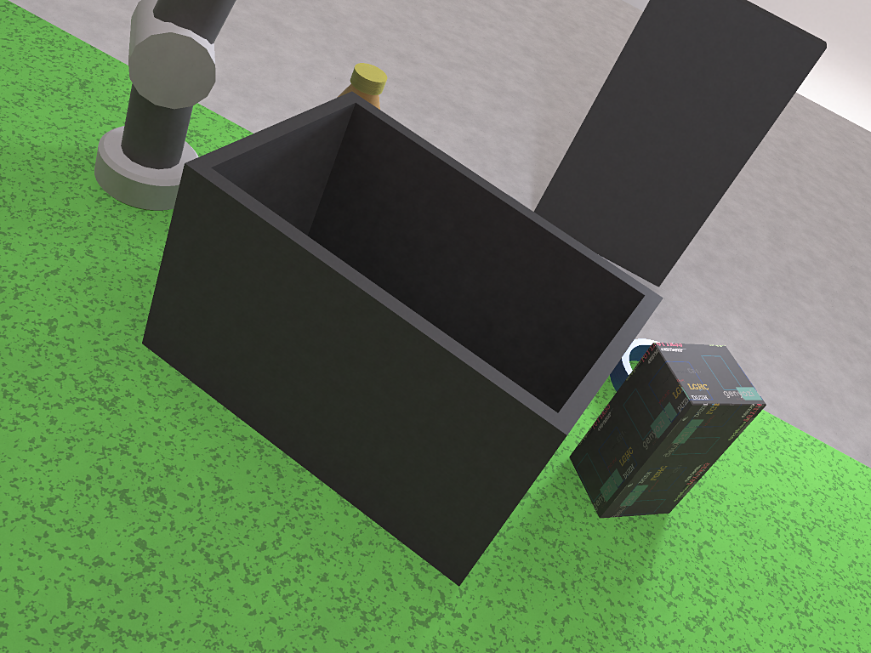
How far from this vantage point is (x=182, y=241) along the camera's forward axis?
0.630 m

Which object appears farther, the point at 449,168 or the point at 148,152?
the point at 148,152

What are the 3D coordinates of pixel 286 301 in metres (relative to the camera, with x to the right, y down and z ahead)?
(-0.099, -0.017, 0.607)

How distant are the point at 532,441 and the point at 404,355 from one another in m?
0.096

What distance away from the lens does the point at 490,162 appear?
10.163 ft

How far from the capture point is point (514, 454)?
1.870 feet

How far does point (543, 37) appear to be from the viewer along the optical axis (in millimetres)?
4120

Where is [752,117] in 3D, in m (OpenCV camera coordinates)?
(0.876, -0.577, 2.541)

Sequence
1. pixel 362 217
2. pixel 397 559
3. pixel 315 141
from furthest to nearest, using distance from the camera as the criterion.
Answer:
pixel 362 217
pixel 315 141
pixel 397 559

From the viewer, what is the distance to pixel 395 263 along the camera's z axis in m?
0.791

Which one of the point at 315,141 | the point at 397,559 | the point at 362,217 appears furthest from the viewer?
the point at 362,217

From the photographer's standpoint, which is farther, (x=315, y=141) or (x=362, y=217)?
(x=362, y=217)

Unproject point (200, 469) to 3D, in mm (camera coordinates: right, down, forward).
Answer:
(-163, 100, 639)

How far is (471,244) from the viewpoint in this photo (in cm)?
74.5

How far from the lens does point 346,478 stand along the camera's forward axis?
2.151ft

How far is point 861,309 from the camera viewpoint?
10.951 ft

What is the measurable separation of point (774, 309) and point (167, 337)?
275.6 centimetres

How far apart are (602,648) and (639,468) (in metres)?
0.136

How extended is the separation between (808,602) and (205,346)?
21.04 inches

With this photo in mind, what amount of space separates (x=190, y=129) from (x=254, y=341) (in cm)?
37.8

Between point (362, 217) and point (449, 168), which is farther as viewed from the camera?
point (362, 217)

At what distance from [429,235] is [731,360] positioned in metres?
0.261

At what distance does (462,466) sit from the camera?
59.6 centimetres
